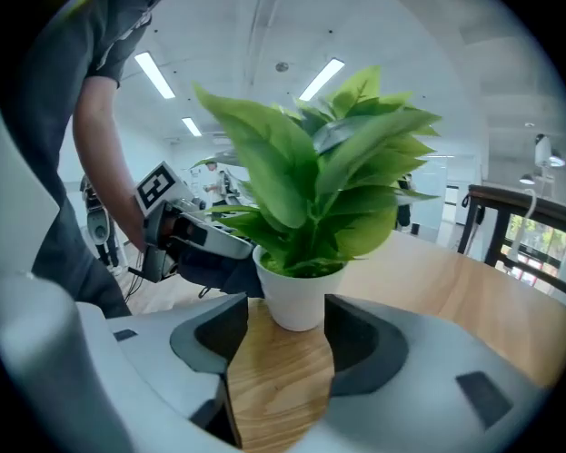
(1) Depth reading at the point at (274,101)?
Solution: 3.15 m
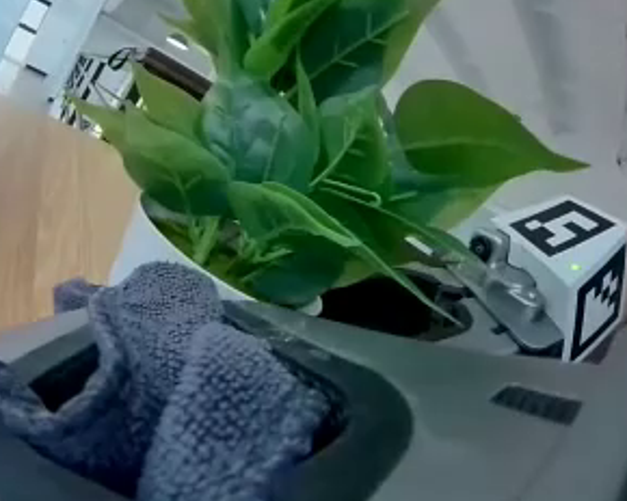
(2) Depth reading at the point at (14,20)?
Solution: 2.40 m
